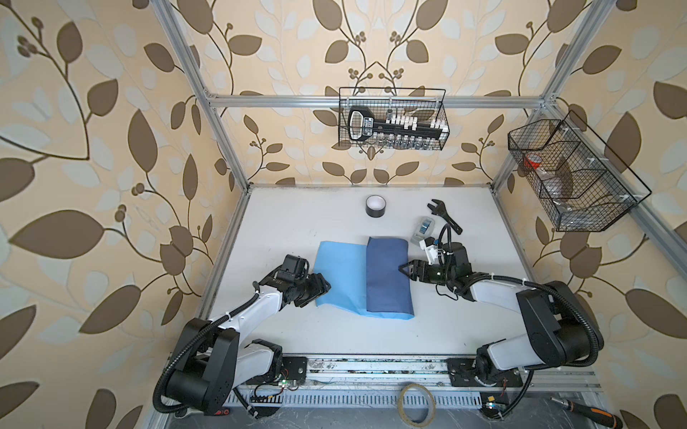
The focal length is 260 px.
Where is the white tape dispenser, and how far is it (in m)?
(425, 227), 1.021 m
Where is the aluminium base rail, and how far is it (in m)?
(325, 374), 0.764 m
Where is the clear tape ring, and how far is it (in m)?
(431, 400), 0.679 m
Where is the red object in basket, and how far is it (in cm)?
(532, 161), 81.4 cm
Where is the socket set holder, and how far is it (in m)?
(393, 131), 0.872 m
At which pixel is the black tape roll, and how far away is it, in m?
(375, 205), 1.146 m
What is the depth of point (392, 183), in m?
1.260
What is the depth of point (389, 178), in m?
1.236
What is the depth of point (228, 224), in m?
1.151
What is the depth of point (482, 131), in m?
1.042
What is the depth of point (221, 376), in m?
0.413
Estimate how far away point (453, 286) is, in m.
0.699
